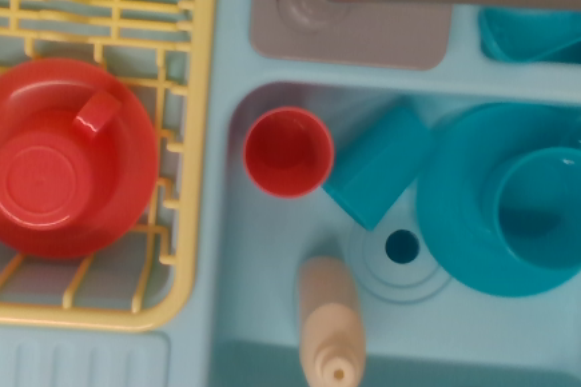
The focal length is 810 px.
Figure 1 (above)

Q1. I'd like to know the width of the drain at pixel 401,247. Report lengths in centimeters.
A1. 1.8 cm

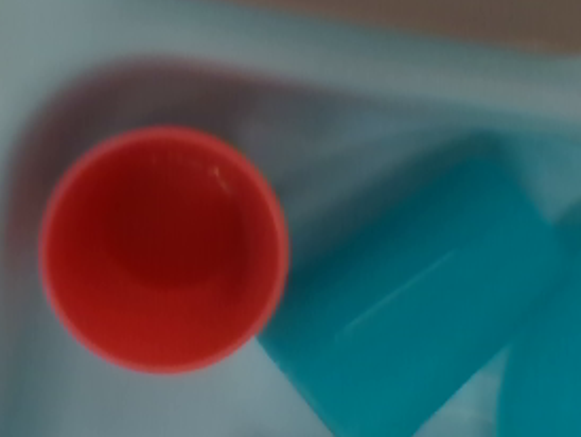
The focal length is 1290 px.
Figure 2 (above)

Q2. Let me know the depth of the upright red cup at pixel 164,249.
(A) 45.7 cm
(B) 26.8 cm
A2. (B)

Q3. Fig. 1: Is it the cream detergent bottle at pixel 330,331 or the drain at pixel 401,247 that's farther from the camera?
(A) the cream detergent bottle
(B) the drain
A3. (B)

